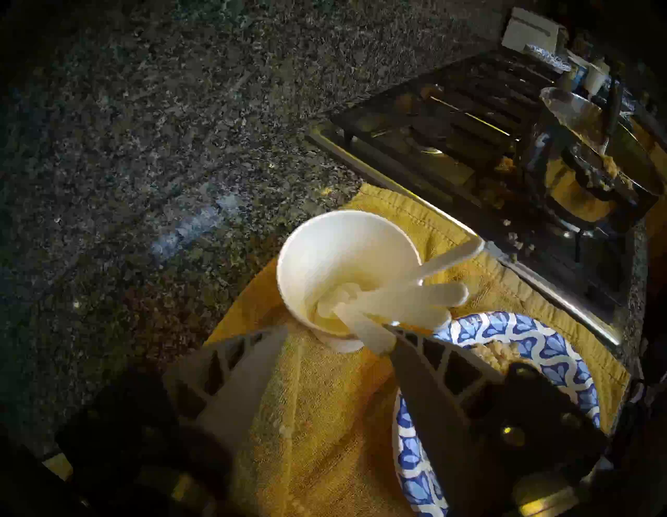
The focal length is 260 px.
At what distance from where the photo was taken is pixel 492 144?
36.0 cm

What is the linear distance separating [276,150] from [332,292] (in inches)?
11.14

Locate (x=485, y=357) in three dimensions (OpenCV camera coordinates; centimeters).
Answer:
(12.6, 8.1, 19.5)

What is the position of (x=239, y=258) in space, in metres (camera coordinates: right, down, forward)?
(-0.107, 0.000, 0.287)

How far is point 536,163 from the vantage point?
267 mm

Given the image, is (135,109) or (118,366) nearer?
(118,366)

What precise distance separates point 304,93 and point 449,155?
10.07 inches

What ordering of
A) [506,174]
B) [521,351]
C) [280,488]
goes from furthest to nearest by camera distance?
[506,174] → [521,351] → [280,488]

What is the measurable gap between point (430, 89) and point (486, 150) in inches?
7.98

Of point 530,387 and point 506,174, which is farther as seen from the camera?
point 506,174

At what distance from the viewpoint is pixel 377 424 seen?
0.193 meters

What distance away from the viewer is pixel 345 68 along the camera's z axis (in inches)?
16.71

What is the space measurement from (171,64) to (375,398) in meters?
0.404

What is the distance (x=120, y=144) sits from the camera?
251mm

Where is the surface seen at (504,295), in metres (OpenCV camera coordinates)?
(0.181, 0.038, 0.251)

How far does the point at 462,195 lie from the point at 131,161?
1.337 feet

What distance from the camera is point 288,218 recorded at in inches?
12.52

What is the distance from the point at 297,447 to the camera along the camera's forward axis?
184 mm

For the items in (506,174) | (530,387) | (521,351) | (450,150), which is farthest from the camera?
(450,150)

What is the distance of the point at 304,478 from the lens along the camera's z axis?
0.566 feet

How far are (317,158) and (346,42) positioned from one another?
221 millimetres

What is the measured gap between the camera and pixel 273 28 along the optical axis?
0.291 m

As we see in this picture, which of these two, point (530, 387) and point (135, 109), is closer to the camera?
point (530, 387)
